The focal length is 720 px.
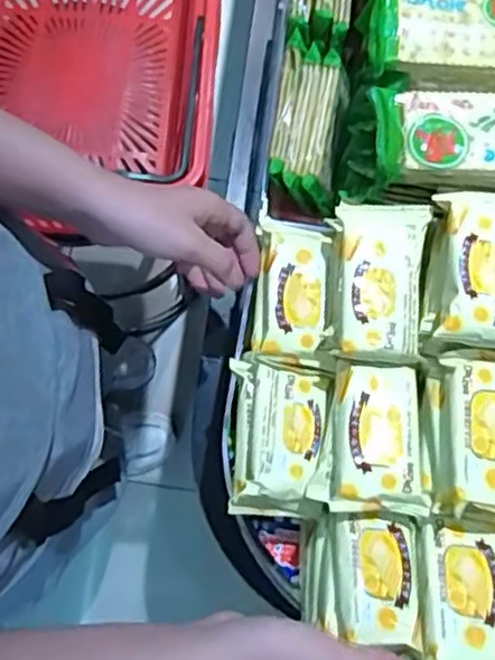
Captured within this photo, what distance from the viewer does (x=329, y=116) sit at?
56.6 centimetres

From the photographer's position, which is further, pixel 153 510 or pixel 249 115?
pixel 153 510

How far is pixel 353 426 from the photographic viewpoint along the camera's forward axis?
1.540 ft

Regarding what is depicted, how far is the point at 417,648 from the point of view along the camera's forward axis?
18.26 inches

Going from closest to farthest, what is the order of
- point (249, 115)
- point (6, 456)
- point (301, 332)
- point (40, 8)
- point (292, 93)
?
point (6, 456), point (301, 332), point (292, 93), point (249, 115), point (40, 8)

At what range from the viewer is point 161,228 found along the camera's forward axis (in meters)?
0.46

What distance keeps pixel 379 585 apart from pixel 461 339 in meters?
0.16

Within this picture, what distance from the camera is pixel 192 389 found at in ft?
4.64

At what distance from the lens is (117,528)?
55.54 inches

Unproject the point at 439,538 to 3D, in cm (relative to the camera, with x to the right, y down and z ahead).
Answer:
(12.1, 13.1, 48.1)

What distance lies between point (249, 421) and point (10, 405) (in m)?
0.18

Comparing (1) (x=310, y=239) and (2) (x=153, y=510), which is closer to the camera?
(1) (x=310, y=239)

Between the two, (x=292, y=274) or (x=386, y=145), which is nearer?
(x=386, y=145)

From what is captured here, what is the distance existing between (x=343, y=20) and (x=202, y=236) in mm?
240

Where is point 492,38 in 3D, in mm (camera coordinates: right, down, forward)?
(159, -189, 462)

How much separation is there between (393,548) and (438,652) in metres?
0.06

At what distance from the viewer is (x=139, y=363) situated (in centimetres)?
138.9

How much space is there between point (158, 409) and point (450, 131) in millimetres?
1024

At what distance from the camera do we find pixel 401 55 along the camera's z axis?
458 mm

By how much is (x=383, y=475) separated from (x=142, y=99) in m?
0.56

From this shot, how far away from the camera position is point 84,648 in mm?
418

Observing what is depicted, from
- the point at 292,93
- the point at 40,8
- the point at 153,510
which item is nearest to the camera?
the point at 292,93

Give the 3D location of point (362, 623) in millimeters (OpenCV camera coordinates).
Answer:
(68, 174, 454)
